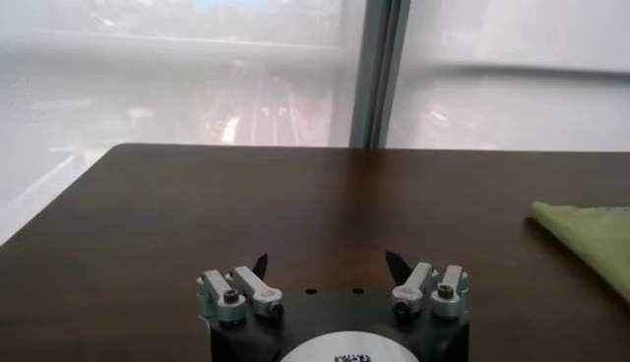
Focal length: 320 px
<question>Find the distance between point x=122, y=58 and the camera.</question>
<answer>25.8 inches</answer>
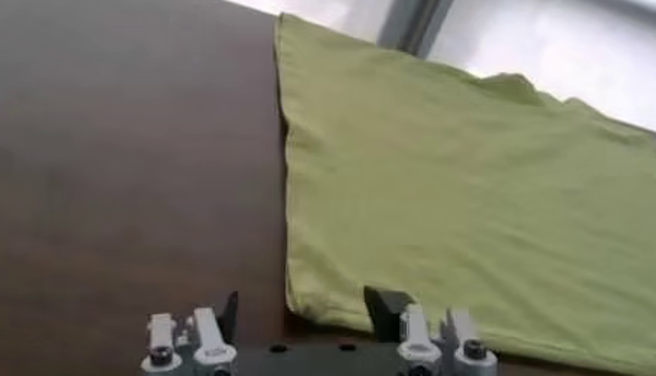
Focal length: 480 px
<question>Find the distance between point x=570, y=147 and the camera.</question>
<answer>21.5 inches</answer>
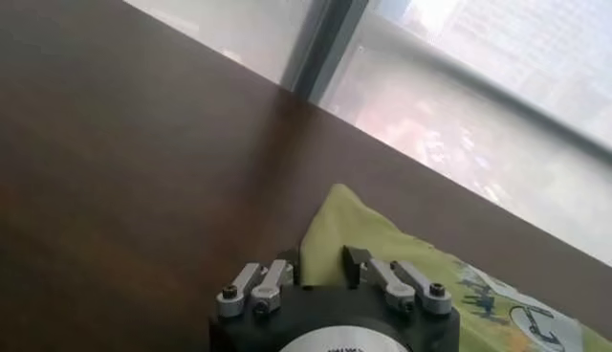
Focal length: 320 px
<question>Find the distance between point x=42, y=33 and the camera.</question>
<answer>14.0 inches</answer>
